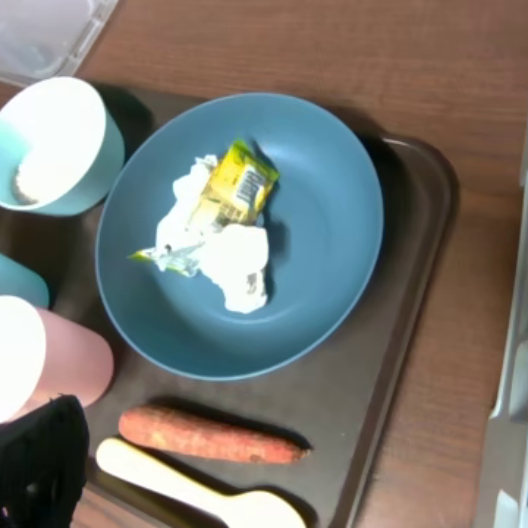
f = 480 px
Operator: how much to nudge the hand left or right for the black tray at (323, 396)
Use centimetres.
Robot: Right: 0.7cm.
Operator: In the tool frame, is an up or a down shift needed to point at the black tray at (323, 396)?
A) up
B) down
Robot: B
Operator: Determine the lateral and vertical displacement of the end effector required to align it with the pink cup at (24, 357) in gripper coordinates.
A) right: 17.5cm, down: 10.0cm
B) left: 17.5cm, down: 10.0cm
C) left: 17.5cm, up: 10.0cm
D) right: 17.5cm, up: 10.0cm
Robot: B
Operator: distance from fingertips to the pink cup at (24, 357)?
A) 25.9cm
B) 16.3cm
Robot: A
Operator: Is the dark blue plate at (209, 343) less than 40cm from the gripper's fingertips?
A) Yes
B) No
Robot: A
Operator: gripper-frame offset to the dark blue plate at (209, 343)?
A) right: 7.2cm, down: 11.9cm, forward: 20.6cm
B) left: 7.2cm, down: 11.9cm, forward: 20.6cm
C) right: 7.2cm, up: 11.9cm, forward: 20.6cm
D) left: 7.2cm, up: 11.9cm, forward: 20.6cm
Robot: B
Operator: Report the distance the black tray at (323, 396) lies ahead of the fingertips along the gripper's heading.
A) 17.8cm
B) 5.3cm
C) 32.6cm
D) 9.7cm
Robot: A
